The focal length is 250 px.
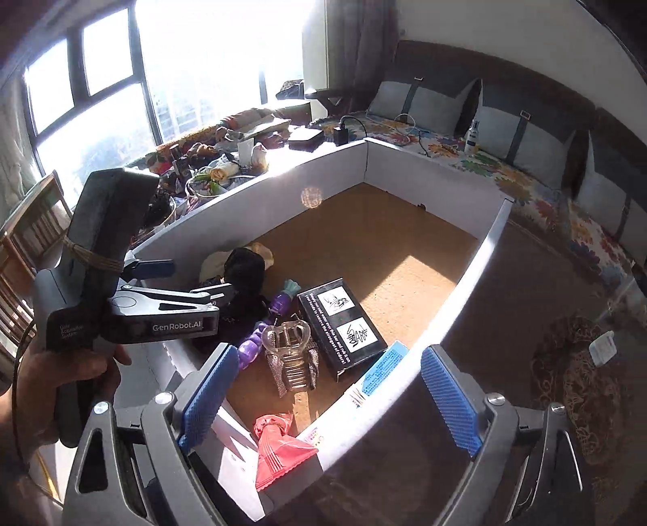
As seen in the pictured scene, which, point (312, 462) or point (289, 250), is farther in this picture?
point (289, 250)

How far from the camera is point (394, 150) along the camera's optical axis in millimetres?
410

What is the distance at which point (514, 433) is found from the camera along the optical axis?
0.044 metres

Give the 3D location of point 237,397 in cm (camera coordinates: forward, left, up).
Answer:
(22.6, 9.3, -12.5)

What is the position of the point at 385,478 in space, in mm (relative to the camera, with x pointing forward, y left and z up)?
(172, -54, -188)

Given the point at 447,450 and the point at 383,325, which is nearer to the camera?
the point at 447,450

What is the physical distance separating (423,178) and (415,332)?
28.4 centimetres

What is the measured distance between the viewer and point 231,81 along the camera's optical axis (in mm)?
2202

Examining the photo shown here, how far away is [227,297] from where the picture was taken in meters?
0.204

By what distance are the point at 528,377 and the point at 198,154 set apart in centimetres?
112.7

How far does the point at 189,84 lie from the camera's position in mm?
1867

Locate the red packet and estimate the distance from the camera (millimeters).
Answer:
(279,449), 121 millimeters

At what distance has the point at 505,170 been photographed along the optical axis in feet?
2.608

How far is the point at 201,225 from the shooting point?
29.5 cm

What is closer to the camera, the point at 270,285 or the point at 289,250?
the point at 270,285

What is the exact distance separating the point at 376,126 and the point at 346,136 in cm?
48.0

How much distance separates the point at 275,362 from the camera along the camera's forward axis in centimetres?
22.0

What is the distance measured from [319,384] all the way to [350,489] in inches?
4.51
